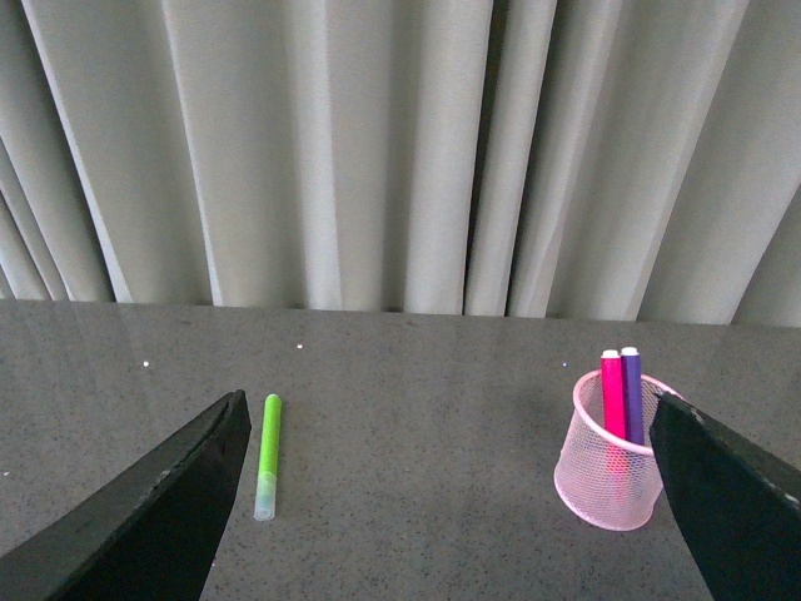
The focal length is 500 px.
Q1. How far sideways must you move the gripper to be aligned with the cup at (x=612, y=473)?
A1. 14.8 centimetres to the right

Q2. Per the end effector's camera, does it need to go up or down to point at the cup at (x=612, y=473)?
A2. Down

Q3. What's the camera's distance to the cup at (x=612, y=473)?
A3. 36.7 centimetres

